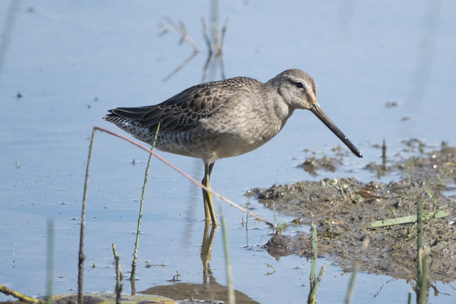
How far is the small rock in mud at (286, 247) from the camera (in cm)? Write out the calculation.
Endpoints: (292, 237), (273, 257)
Physical size ~ 19.9 cm
Apparent size = sqrt((292 - 273)**2 + (257 - 237)**2) = 28 px
Focal length ~ 1330 px
Distance from the camera = focal length * physical size / apparent size = 1330 * 19.9 / 28 = 945.2 cm
